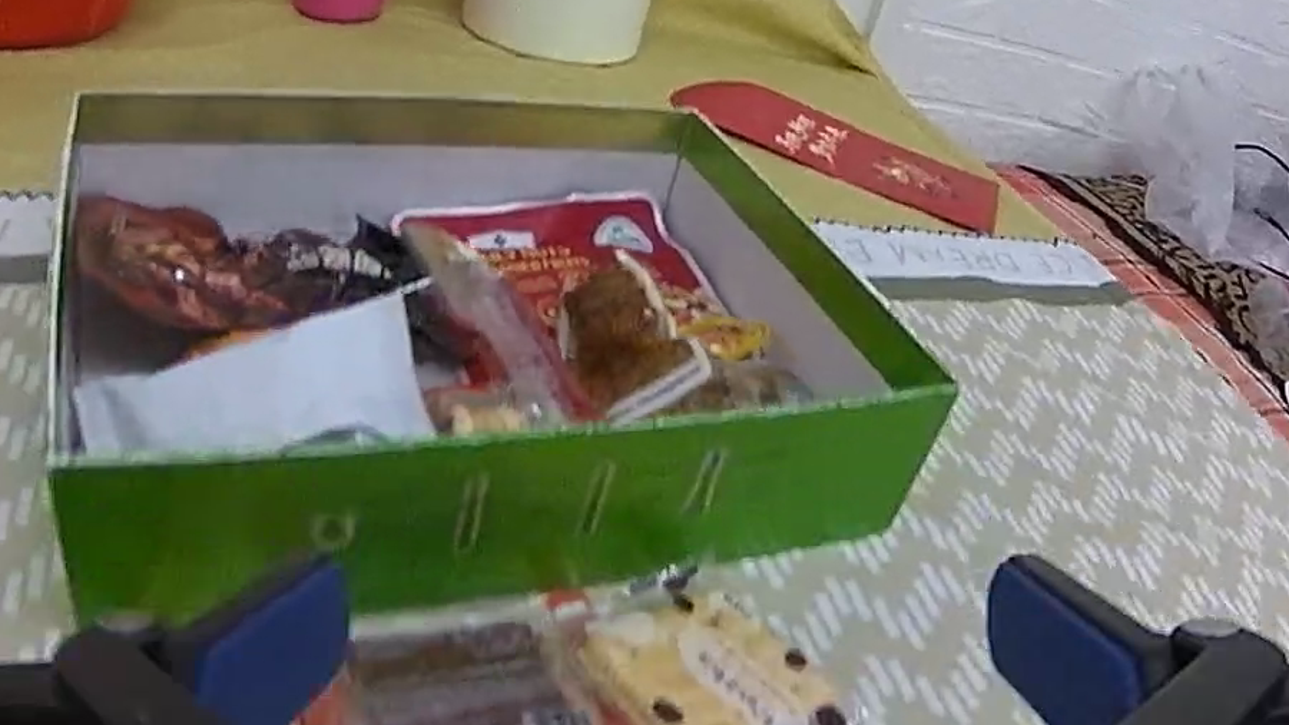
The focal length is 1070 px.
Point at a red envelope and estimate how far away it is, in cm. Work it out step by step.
Pixel: (841, 156)
Opposite edges: (686, 87), (997, 214)
Size in pixels = √((997 - 686)² + (214 - 87)²) = 336 px
True size ≈ 22.6 cm
Depth = focal length × true size / size in pixels = 1070 × 22.6 / 336 = 72.0 cm
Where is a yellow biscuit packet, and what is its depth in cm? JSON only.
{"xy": [709, 701], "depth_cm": 27.6}
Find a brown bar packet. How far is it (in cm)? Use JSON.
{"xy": [451, 692], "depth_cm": 26.5}
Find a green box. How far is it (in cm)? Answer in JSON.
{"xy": [509, 486], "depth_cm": 27.7}
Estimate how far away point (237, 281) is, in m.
0.35
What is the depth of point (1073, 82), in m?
1.06
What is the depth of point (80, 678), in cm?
7.6
